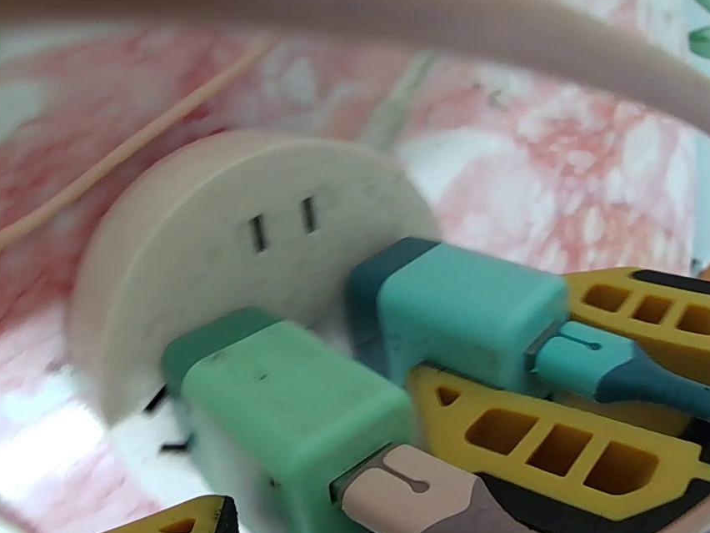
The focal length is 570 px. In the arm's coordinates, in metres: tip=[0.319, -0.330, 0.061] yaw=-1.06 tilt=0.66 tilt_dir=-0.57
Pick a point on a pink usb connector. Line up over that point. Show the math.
Pink usb connector: at (420, 503)
Where the gripper would land: (275, 499)
Error right in the picture ~ 0.006 m
Error up in the picture ~ 0.013 m
Picture right, in the arm's axes = (cos(yaw), sin(yaw)) = (cos(-1.06), sin(-1.06)) = (0.489, -0.872)
Picture up, in the arm's axes = (-sin(yaw), cos(yaw)) = (0.872, 0.489)
Move = error right * picture right + error up * picture up = 0.006 * (0.489, -0.872) + 0.013 * (0.872, 0.489) = (0.014, 0.001) m
Target = tip + move = (0.319, -0.330) + (0.014, 0.001) = (0.333, -0.329) m
Length of the move = sqrt(0.014**2 + 0.001**2) = 0.014 m
Lined up before the move (within 0.02 m)? 0.014 < 0.02, so yes
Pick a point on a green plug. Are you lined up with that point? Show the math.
Green plug: at (280, 410)
Where the gripper would land: (275, 499)
Error right in the picture ~ -0.002 m
Error up in the picture ~ 0.021 m
Picture right, in the arm's axes = (cos(yaw), sin(yaw)) = (cos(-1.06), sin(-1.06)) = (0.489, -0.872)
Picture up, in the arm's axes = (-sin(yaw), cos(yaw)) = (0.872, 0.489)
Move = error right * picture right + error up * picture up = -0.002 * (0.489, -0.872) + 0.021 * (0.872, 0.489) = (0.017, 0.012) m
Target = tip + move = (0.319, -0.330) + (0.017, 0.012) = (0.336, -0.318) m
Length of the move = sqrt(0.017**2 + 0.012**2) = 0.021 m
Lined up (within 0.02 m)? 0.021 >= 0.02, so no
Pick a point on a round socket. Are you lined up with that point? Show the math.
Round socket: at (254, 185)
Where the gripper would land: (275, 499)
Error right in the picture ~ 0.014 m (as if seen from straight overhead; perspective puts the point's pixel left of the landing spot)
Error up in the picture ~ 0.052 m
Picture right, in the arm's axes = (cos(yaw), sin(yaw)) = (cos(-1.06), sin(-1.06)) = (0.489, -0.872)
Picture up, in the arm's axes = (-sin(yaw), cos(yaw)) = (0.872, 0.489)
Move = error right * picture right + error up * picture up = 0.014 * (0.489, -0.872) + 0.052 * (0.872, 0.489) = (0.052, 0.013) m
Target = tip + move = (0.319, -0.330) + (0.052, 0.013) = (0.371, -0.317) m
Length of the move = sqrt(0.052**2 + 0.013**2) = 0.054 m
Lined up (within 0.02 m)? 0.054 >= 0.02, so no
